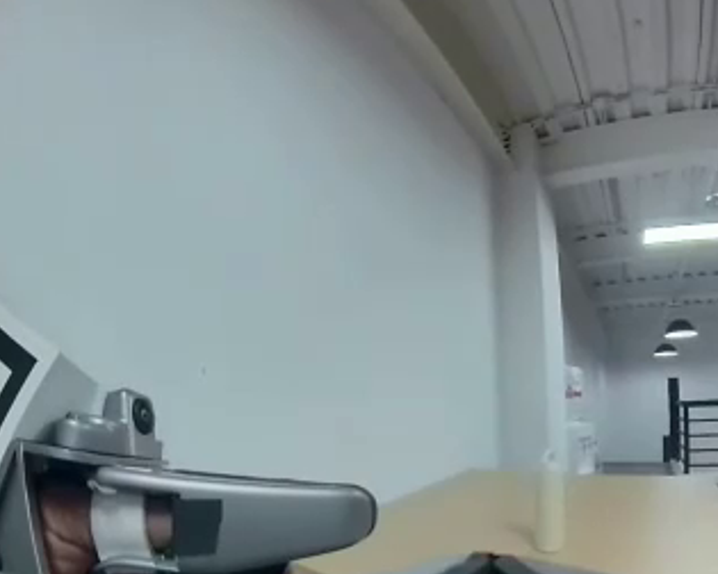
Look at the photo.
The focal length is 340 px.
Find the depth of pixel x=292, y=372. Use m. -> Estimated at 0.828 metres.
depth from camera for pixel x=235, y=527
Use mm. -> Its depth is about 99 millimetres.
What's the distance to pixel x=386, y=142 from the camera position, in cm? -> It's roughly 128.5 centimetres from the lens.
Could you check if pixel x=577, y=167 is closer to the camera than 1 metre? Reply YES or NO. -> NO.
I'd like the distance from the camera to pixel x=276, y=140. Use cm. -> The depth is 93.2 centimetres.
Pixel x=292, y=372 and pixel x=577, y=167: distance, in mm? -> Straight line: 2174 millimetres.
